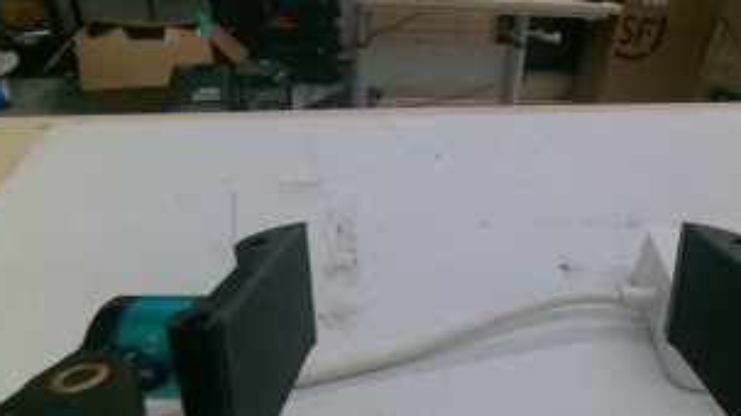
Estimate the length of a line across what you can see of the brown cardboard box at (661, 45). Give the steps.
Real size ≈ 61.2 cm
Opposite edges: (591, 29), (705, 55)
Size in the image = √((705 - 591)² + (55 - 29)²) = 117 px
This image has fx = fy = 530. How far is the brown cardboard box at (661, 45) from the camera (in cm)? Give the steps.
Depth = focal length · real size / size in the image = 530 · 61.2 / 117 = 277.2 cm
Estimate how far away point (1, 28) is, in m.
2.44
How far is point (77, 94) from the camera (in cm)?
243.1
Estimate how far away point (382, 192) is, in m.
0.35
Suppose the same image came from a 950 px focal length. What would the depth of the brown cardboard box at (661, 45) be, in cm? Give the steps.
Depth = focal length · real size / size in the image = 950 · 61.2 / 117 = 496.9 cm
